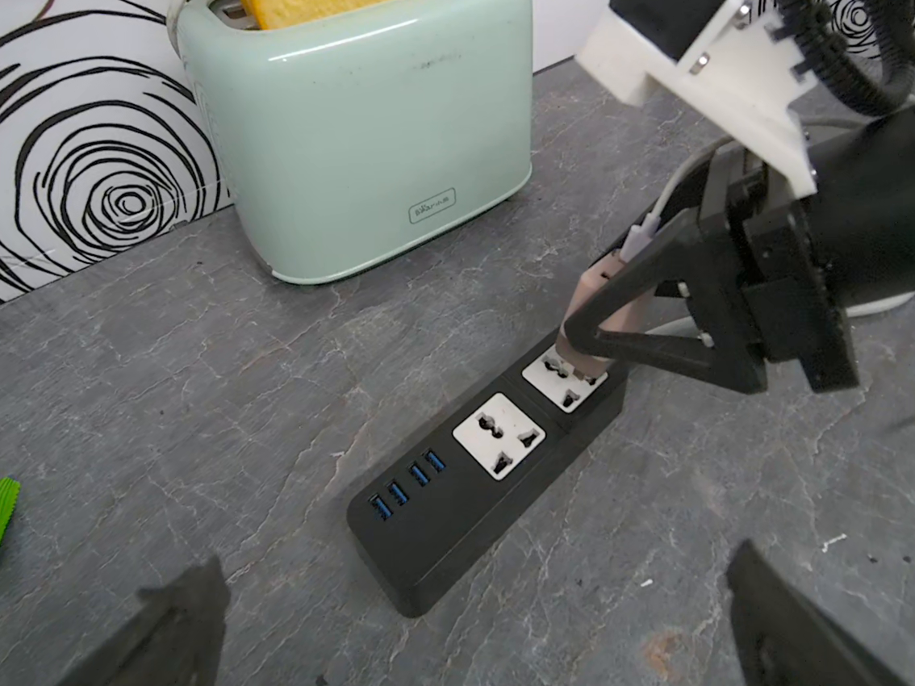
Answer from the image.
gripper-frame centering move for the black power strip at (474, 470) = right by 0.1 cm / down by 10.0 cm
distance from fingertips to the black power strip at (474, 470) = 16.1 cm
